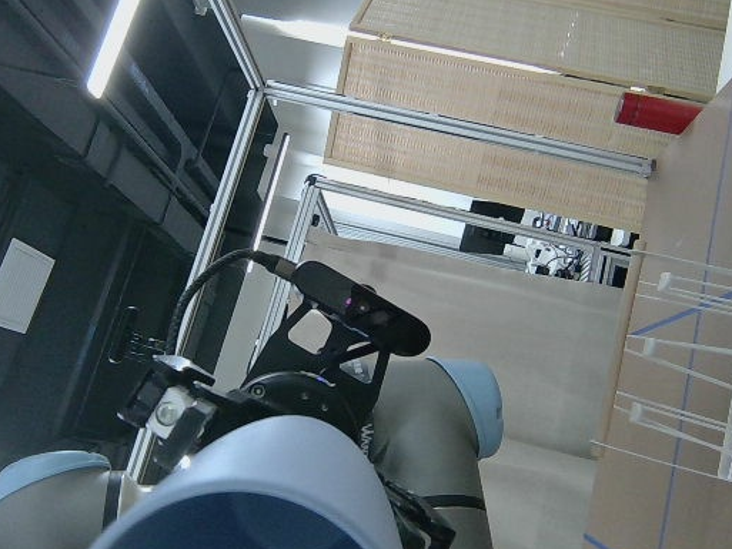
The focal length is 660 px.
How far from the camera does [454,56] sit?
1.959m

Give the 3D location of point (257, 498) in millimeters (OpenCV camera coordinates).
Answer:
(-34, 71, 208)

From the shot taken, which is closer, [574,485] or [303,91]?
[303,91]

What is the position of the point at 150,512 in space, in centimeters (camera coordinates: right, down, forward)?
(-4.8, 5.3, 14.6)

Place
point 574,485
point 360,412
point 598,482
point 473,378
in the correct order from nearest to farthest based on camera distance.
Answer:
point 360,412 < point 473,378 < point 598,482 < point 574,485

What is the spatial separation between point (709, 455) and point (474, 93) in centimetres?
134.9

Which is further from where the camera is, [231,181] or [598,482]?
[231,181]

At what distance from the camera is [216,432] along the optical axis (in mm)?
275

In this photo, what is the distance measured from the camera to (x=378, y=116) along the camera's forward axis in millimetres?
1544

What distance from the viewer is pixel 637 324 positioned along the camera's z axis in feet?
4.312

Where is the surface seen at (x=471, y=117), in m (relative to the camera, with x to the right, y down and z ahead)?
(0.312, -0.466, 1.955)

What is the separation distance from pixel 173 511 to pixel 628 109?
4.459ft

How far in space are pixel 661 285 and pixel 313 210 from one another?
5.135 feet

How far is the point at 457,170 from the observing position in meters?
2.025

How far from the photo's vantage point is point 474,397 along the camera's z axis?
47.9 centimetres

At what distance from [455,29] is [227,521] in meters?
2.057

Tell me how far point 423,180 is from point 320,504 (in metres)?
1.936

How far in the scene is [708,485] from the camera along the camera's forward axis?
0.848m

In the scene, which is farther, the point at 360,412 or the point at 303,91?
the point at 303,91

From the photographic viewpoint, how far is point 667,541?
93.0 cm

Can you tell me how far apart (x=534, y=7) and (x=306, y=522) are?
2.198 metres

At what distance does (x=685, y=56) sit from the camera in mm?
2006

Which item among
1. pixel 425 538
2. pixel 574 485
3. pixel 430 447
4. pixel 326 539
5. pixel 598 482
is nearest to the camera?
pixel 326 539
